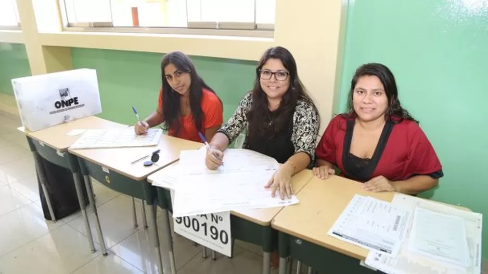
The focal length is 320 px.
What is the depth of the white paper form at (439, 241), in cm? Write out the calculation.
Opposite edges: (409, 240), (469, 255)
Physical size ~ 19.9 cm
Size in the image = sqrt((469 - 409)**2 + (255 - 240)**2) = 62 px
Depth = focal length * physical size / size in the image = 320 * 19.9 / 62 = 102.7 cm
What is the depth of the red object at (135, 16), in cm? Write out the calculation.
Opposite edges: (134, 6), (135, 26)
Physical size ~ 18.4 cm
Size in the image = sqrt((135 - 134)**2 + (26 - 6)**2) = 20 px
Depth = focal length * physical size / size in the image = 320 * 18.4 / 20 = 294.4 cm
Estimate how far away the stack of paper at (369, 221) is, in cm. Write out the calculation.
Opposite edges: (340, 214), (405, 236)
Physical size ~ 23.1 cm
Size in the image = sqrt((405 - 340)**2 + (236 - 214)**2) = 69 px
Depth = focal length * physical size / size in the image = 320 * 23.1 / 69 = 107.1 cm
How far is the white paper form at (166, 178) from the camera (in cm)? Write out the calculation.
Opposite edges: (151, 175), (177, 175)
Physical size ~ 11.5 cm
Size in the image = 177 - 151 = 26 px
Depth = focal length * physical size / size in the image = 320 * 11.5 / 26 = 141.5 cm
